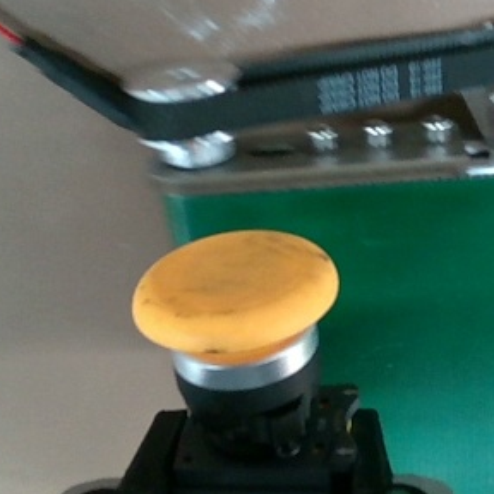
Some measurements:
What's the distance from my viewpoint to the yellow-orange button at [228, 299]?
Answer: 11.8 centimeters
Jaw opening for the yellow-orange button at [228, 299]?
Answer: 3.7 centimeters
